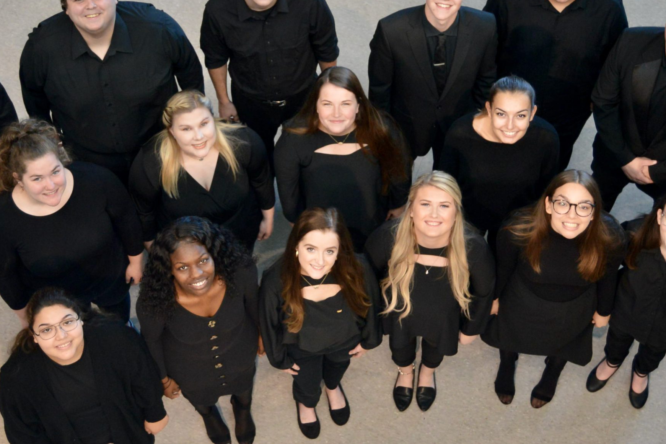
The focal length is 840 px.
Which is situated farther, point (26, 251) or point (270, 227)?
point (270, 227)

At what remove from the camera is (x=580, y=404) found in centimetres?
387

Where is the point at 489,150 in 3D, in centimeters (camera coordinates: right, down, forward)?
(64, -29, 348)

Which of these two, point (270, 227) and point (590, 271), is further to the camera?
point (270, 227)

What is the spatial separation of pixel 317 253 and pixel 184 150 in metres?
0.76

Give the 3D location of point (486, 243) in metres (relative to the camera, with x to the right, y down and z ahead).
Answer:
(0.60, 0.08, 3.26)

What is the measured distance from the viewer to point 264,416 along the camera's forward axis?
12.7 ft

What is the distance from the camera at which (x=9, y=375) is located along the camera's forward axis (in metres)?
2.96

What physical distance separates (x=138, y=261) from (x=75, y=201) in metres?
0.50

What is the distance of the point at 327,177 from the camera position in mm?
3534

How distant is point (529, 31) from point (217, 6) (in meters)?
1.42

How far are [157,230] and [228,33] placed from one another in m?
0.95

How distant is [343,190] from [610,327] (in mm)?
1287

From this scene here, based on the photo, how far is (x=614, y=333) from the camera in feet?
12.0

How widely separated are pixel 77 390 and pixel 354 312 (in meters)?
1.09

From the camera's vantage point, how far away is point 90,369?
3.01 meters

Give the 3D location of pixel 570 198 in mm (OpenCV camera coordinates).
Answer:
(858, -84, 3061)

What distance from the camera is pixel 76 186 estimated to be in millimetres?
3194

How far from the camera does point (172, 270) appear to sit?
2986mm

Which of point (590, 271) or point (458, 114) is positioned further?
point (458, 114)

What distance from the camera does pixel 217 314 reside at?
10.4 ft
